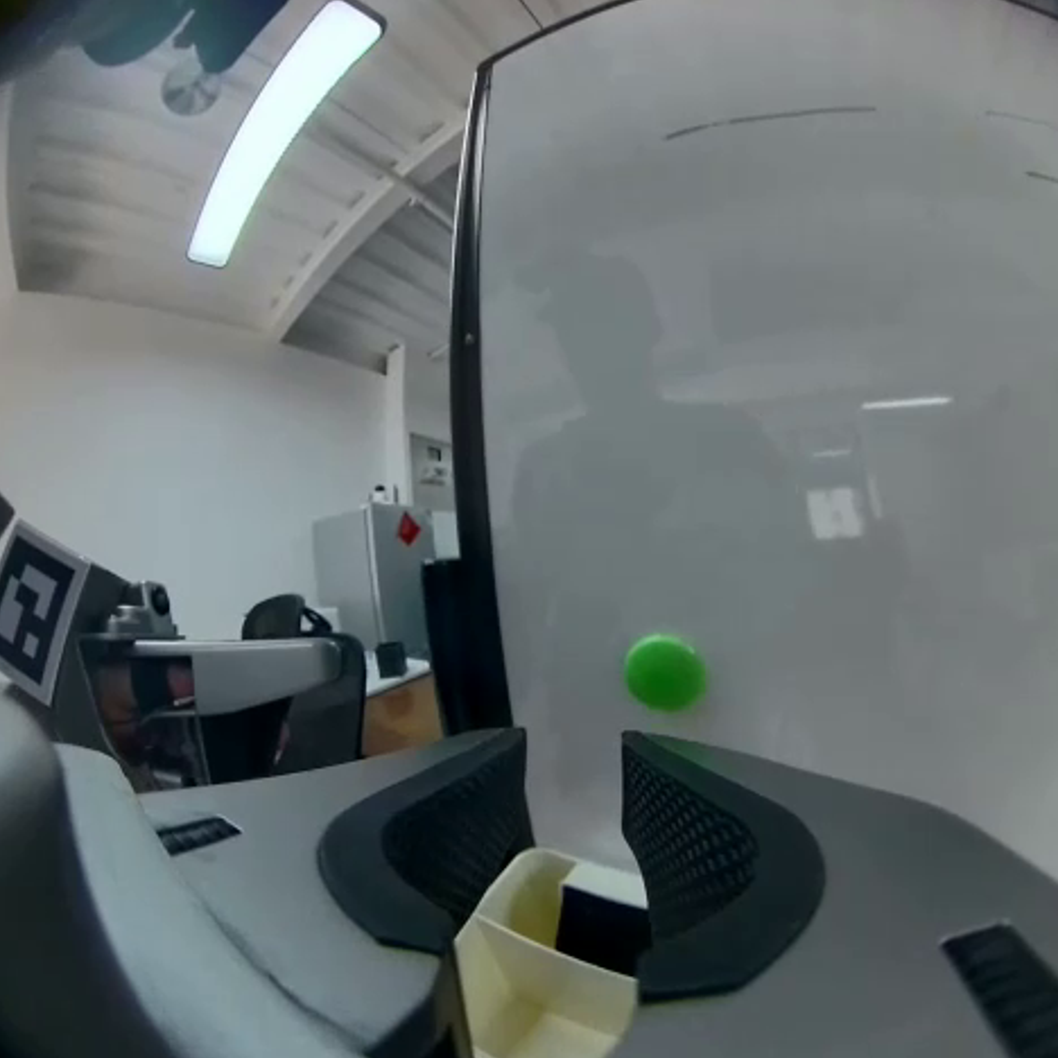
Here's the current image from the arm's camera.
1. The green magnet width?
approx. 3.1cm
2. What depth would a depth sensor at the camera report for the green magnet?
approx. 12.3cm
